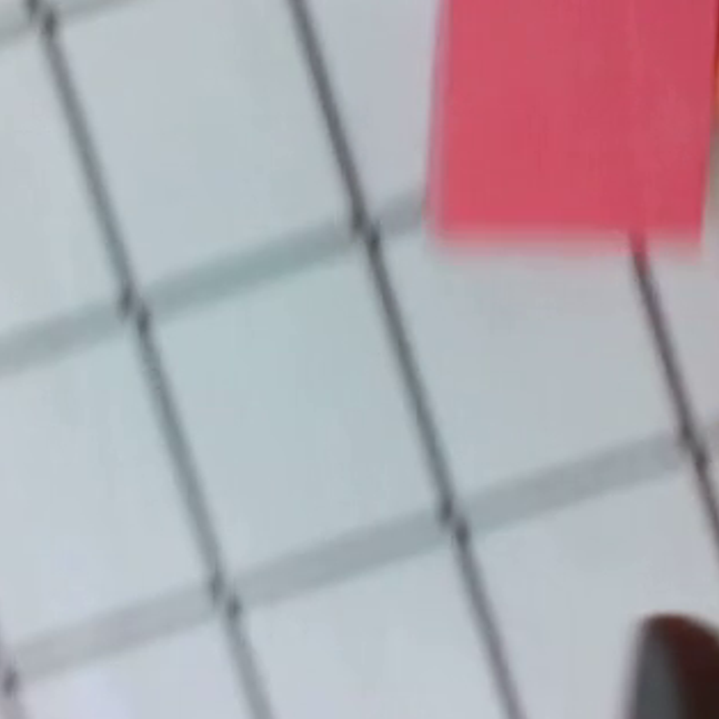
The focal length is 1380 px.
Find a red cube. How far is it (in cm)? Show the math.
Location: (573, 95)
Edge pixels: (433, 92), (715, 92)
Span in pixels = 715 - 433 = 282 px
Physical span ≈ 3.7 cm
Depth = focal length × physical span / span in pixels = 1380 × 3.7 / 282 = 18.1 cm
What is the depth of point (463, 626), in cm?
22.6
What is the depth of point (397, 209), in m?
0.222
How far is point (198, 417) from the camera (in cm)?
22.6
